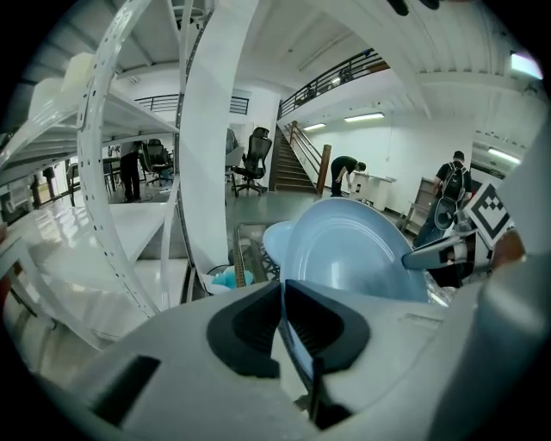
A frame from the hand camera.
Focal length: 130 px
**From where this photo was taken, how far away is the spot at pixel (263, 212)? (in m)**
1.61m

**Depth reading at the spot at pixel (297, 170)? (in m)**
3.61m

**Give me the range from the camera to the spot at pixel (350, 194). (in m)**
3.20m

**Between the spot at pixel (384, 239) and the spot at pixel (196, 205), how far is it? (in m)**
0.72m

